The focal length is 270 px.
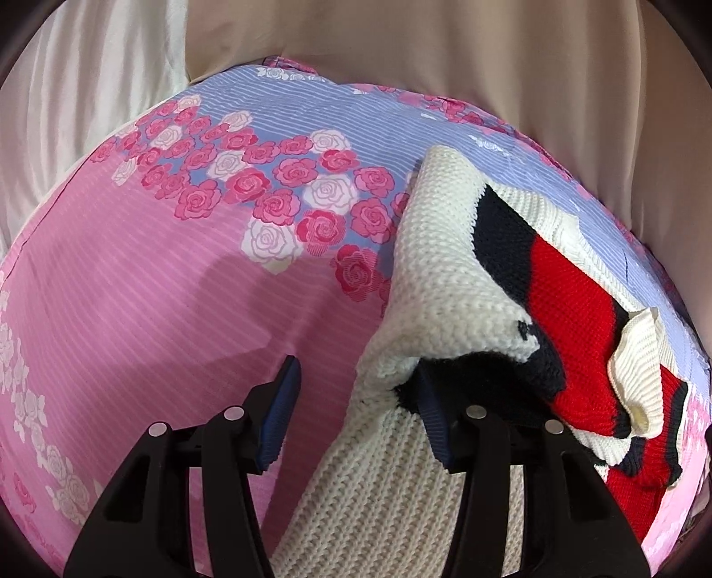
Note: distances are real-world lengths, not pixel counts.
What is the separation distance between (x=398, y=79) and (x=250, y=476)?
1.521 ft

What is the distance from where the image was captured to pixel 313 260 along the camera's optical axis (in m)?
0.149

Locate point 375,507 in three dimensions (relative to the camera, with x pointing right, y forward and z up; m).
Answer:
(0.009, 0.090, -0.092)

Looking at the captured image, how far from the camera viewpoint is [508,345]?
3.23 inches

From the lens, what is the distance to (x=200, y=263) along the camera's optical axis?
0.136 meters

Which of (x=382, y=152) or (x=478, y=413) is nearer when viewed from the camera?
(x=478, y=413)

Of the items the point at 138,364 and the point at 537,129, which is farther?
the point at 537,129

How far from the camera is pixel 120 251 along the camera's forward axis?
0.130m

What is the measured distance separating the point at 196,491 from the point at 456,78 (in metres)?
0.485

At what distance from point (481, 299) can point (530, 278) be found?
92mm

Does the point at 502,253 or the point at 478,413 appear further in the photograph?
the point at 502,253

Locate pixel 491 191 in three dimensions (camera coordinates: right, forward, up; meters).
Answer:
(0.102, 0.178, 0.074)

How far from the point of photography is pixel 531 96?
251 millimetres

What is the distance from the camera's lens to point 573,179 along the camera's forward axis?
30.7 centimetres

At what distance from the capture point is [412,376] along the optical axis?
0.107m

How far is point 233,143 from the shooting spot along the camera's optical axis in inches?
7.45

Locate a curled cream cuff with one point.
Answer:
(636, 360)

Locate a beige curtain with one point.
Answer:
(400,40)

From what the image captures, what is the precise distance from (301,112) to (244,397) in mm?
243

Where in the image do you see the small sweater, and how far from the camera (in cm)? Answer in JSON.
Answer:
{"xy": [450, 284], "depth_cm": 9.5}
